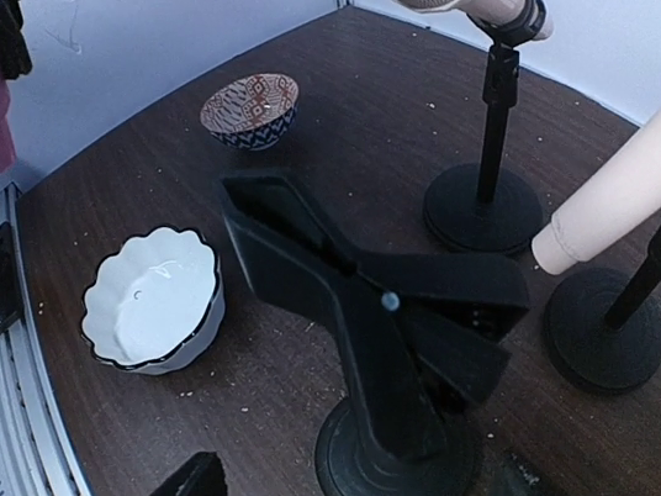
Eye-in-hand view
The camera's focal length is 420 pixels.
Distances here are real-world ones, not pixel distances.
From pixel [132, 230] to pixel [196, 5] it is 42.6 centimetres.
Pixel [349, 323] appears at a camera distance of 8.0 centimetres.
Pixel [90, 343] and pixel [204, 116] differ in depth, and the closer of them is pixel [90, 343].
